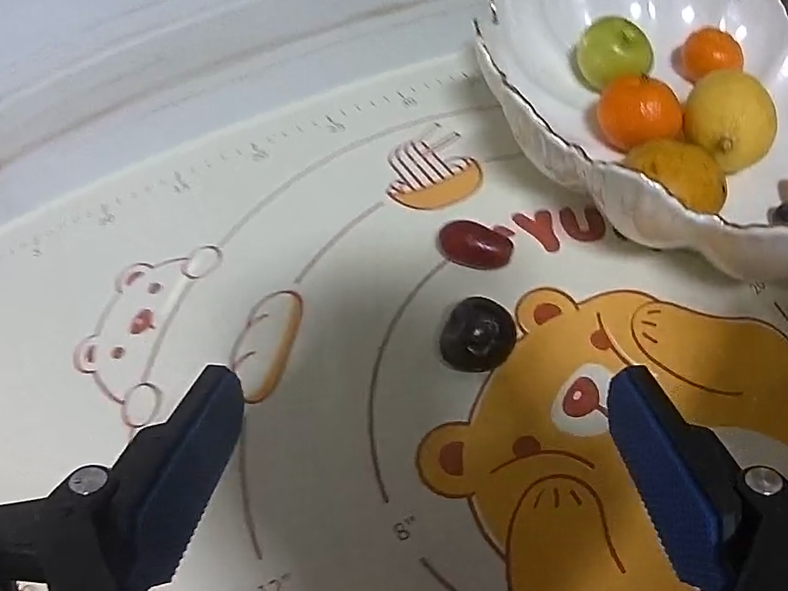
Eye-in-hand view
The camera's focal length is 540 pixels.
A gripper starting at the camera moves straight at a fixed speed. Which of the dark fruit located at (476, 337) or the green fruit located at (613, 49) takes more time to reach?
The green fruit
Would pulling the green fruit located at (613, 49) to the left bring it closer to the centre of the photo?
Yes
Listing the green fruit located at (613, 49) and the dark fruit located at (476, 337) by position from left to right, someone accidentally reversed the order. Which ended up first, the dark fruit located at (476, 337) or the green fruit located at (613, 49)?
The green fruit
Suppose a cable pulls the dark fruit located at (476, 337) and the green fruit located at (613, 49) toward the lens at the same speed. Does the dark fruit located at (476, 337) arrive first?
Yes
